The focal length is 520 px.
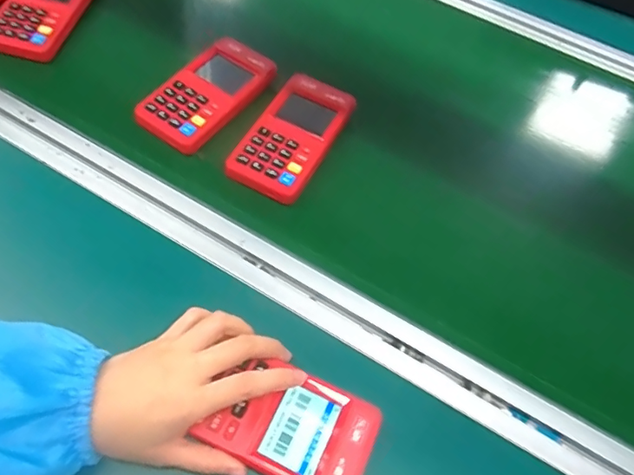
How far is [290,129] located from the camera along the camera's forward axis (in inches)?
18.75

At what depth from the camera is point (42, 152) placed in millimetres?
433

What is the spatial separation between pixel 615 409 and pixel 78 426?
0.538 metres

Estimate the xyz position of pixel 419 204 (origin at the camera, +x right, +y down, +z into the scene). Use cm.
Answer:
(13.6, -4.5, 70.5)

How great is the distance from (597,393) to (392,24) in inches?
19.29

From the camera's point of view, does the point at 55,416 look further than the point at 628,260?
No

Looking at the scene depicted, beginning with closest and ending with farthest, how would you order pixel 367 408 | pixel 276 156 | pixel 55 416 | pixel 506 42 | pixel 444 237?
pixel 55 416
pixel 367 408
pixel 276 156
pixel 506 42
pixel 444 237

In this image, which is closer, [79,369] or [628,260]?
[79,369]

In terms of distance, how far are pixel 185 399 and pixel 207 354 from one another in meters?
0.031

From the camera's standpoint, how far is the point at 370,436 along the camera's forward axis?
33.5cm

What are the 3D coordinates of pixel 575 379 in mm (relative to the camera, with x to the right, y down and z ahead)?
(292, 161, 611)

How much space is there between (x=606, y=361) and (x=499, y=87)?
0.339 m

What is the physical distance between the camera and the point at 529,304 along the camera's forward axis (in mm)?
663

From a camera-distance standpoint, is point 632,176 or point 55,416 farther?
point 632,176

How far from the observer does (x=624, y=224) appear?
624 mm

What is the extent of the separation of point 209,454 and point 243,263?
0.160 meters

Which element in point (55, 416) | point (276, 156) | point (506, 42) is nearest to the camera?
point (55, 416)

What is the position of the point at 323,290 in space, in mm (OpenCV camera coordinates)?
(5, 44, 428)

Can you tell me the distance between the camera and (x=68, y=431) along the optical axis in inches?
11.46

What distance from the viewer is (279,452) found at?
327 millimetres

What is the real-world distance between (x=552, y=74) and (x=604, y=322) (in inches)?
11.54

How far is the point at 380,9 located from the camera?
651 mm

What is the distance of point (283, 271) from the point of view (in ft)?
1.413
